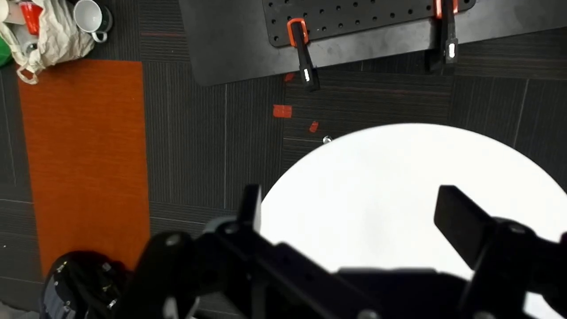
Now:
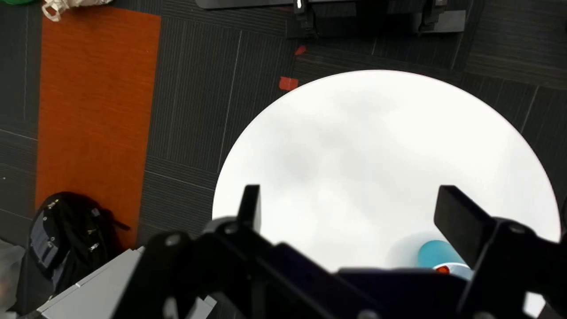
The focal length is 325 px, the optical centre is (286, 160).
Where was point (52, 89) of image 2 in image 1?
[40, 149]
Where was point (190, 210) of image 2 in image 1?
hidden
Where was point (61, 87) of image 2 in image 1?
[49, 146]
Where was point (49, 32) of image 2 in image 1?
[27, 93]
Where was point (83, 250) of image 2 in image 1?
[102, 309]
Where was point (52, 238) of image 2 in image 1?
[68, 302]
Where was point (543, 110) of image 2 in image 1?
[536, 102]
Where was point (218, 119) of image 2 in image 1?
[217, 156]
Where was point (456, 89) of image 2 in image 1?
[474, 134]
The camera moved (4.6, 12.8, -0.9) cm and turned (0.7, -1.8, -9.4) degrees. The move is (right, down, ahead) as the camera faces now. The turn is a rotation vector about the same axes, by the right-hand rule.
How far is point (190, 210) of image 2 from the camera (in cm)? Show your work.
In image 1: hidden, so can't triangulate
Estimated depth ≈ 147.7 cm
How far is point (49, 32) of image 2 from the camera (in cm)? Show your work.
In image 1: (27, 93)
Lens distortion: small
With the camera's turn undone = (27, 93) rotated by (-0.7, 1.8, 9.4) degrees = (58, 59)
Shift in y = 59 - 32 = 27 px
Pixels from centre = 59 - 160 = -101 px
Depth = (focal length * move down - pixels from centre * move ahead) / shift = (325 * 12.8 - (-101) * (-0.9)) / 27 = (4160 - 90.9) / 27 = 4069.1 / 27 = 150.7 cm
